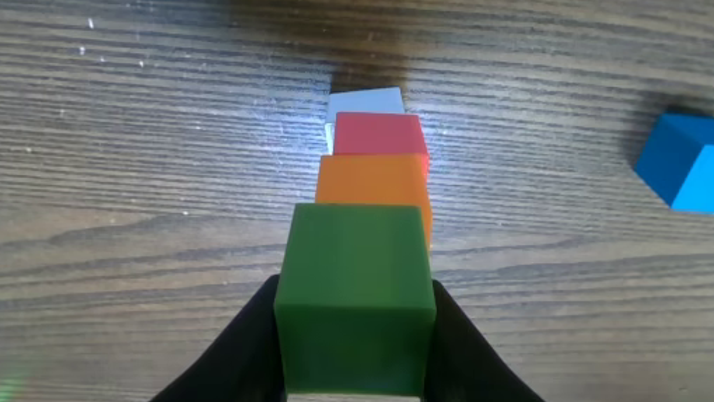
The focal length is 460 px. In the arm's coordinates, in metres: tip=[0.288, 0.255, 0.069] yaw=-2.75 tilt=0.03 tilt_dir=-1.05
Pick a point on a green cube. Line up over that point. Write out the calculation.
Green cube: pixel (354, 285)
Spot straight below the gripper: (353, 303)
Gap right in the picture ≈ 0.001 m
Gap up in the picture ≈ 0.017 m
Picture right, in the arm's axes = (cos(yaw), sin(yaw)) = (cos(-2.75), sin(-2.75)) = (-0.924, -0.382)
Picture up, in the arm's axes = (-sin(yaw), cos(yaw)) = (0.382, -0.924)
Move = gap right × picture right + gap up × picture up = 0.001 × (-0.924, -0.382) + 0.017 × (0.382, -0.924) = (0.006, -0.016) m
Goal = tip + move = (0.288, 0.255) + (0.006, -0.016) = (0.294, 0.239) m
Length of the move = √(0.006² + (-0.016)²) = 0.017 m
Lined up before the move (within 0.02 m)? 0.017 < 0.02, so yes
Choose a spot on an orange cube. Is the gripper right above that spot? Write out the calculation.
Orange cube: pixel (375, 179)
Spot straight below the gripper: (353, 303)
Gap right in the picture ≈ 0.005 m
Gap up in the picture ≈ 0.017 m
Picture right, in the arm's axes = (cos(yaw), sin(yaw)) = (cos(-2.75), sin(-2.75)) = (-0.924, -0.382)
Picture up, in the arm's axes = (-sin(yaw), cos(yaw)) = (0.382, -0.924)
Move = gap right × picture right + gap up × picture up = 0.005 × (-0.924, -0.382) + 0.017 × (0.382, -0.924) = (0.002, -0.018) m
Goal = tip + move = (0.288, 0.255) + (0.002, -0.018) = (0.290, 0.237) m
Length of the move = √(0.002² + (-0.018)²) = 0.018 m
Lined up (within 0.02 m)? 0.018 < 0.02, so yes
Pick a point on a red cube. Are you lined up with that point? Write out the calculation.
Red cube: pixel (378, 132)
Spot straight below the gripper: (353, 303)
Gap right in the picture ≈ 0.006 m
Gap up in the picture ≈ 0.021 m
Picture right, in the arm's axes = (cos(yaw), sin(yaw)) = (cos(-2.75), sin(-2.75)) = (-0.924, -0.382)
Picture up, in the arm's axes = (-sin(yaw), cos(yaw)) = (0.382, -0.924)
Move = gap right × picture right + gap up × picture up = 0.006 × (-0.924, -0.382) + 0.021 × (0.382, -0.924) = (0.002, -0.022) m
Goal = tip + move = (0.288, 0.255) + (0.002, -0.022) = (0.290, 0.233) m
Length of the move = √(0.002² + (-0.022)²) = 0.022 m
Lined up (within 0.02 m)? 0.022 ≥ 0.02, so no
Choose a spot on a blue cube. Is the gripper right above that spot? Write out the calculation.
Blue cube: pixel (704, 161)
Spot straight below the gripper: (353, 303)
Gap right in the picture ≈ 0.116 m
Gap up in the picture ≈ 0.007 m
Picture right, in the arm's axes = (cos(yaw), sin(yaw)) = (cos(-2.75), sin(-2.75)) = (-0.924, -0.382)
Picture up, in the arm's axes = (-sin(yaw), cos(yaw)) = (0.382, -0.924)
Move = gap right × picture right + gap up × picture up = 0.116 × (-0.924, -0.382) + 0.007 × (0.382, -0.924) = (-0.105, -0.051) m
Goal = tip + move = (0.288, 0.255) + (-0.105, -0.051) = (0.183, 0.204) m
Length of the move = √((-0.105)² + (-0.051)²) = 0.117 m
Lined up (within 0.02 m)? 0.117 ≥ 0.02, so no
